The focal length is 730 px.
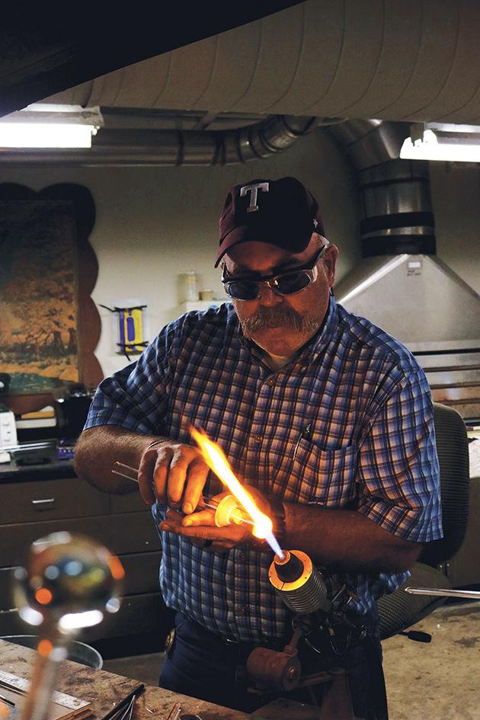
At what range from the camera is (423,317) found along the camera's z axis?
489 centimetres

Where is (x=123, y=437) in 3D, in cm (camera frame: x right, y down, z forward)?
(-30, 20, 187)

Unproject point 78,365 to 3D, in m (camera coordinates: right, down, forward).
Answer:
(-1.07, 0.04, 4.80)

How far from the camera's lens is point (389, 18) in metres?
3.02

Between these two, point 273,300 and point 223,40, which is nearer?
point 273,300

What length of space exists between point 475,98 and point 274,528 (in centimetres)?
270

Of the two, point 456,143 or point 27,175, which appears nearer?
point 456,143

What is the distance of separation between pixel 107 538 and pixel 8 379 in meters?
1.32

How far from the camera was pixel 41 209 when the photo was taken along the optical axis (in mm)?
4703

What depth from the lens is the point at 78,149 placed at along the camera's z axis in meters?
4.27

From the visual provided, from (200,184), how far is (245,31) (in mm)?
2213

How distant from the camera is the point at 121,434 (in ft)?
6.22

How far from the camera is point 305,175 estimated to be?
525cm

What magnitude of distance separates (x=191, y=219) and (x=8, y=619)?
9.09ft

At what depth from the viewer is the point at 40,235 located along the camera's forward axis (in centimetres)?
471

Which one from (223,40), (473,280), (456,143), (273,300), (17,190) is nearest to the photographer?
(273,300)

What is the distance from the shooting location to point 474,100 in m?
3.48

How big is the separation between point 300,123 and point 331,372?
9.22 ft

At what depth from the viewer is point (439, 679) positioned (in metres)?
3.63

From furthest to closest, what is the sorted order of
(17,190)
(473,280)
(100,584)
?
1. (473,280)
2. (17,190)
3. (100,584)

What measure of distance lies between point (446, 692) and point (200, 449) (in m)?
2.60

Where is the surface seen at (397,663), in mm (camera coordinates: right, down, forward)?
(829, 1598, 3840)

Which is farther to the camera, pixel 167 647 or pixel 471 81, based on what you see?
pixel 471 81
